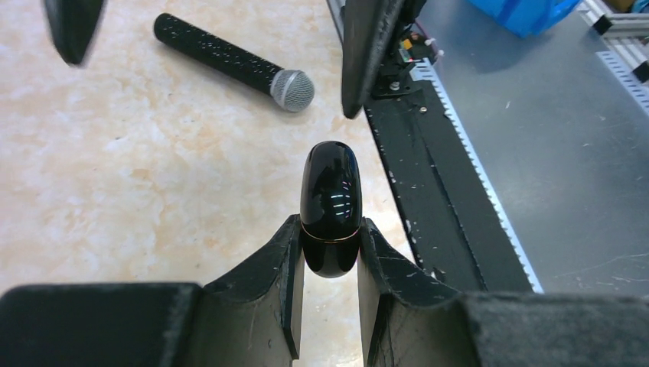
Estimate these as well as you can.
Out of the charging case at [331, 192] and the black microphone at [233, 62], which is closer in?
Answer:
It's the charging case.
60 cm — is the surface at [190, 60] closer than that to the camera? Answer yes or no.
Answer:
Yes.
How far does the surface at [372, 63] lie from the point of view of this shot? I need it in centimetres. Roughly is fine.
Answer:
About 12 cm.
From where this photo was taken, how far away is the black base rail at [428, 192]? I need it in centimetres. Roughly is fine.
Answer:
Looks like 40 cm.
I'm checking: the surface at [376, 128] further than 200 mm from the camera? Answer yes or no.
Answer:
Yes.
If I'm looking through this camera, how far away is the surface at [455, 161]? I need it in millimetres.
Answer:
That's 427 mm.
